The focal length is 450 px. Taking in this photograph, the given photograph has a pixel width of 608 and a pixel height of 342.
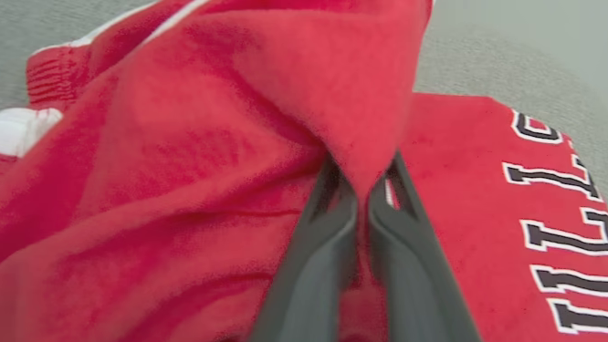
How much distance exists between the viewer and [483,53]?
31.1cm

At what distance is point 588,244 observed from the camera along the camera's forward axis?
0.657ft

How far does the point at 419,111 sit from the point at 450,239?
0.203ft

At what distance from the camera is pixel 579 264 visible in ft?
0.634

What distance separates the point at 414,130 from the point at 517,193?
5.5 centimetres

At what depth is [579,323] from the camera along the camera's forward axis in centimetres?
17.8

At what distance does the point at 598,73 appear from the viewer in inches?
24.61

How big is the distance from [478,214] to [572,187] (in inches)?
2.49

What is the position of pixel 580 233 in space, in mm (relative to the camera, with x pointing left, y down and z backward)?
(-128, 30, -202)

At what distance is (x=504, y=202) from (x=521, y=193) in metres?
0.012

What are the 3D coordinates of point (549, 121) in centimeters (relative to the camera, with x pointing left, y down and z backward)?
(-16.3, -3.2, -28.6)

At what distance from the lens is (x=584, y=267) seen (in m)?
0.193

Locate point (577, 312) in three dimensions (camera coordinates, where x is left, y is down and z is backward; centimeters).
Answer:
(-11.1, 5.8, -18.0)

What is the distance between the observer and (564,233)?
19.8 cm

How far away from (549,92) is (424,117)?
6.50 inches

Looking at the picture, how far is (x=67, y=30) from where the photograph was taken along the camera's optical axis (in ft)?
0.717

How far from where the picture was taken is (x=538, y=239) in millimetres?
191

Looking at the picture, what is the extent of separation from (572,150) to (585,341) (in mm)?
101
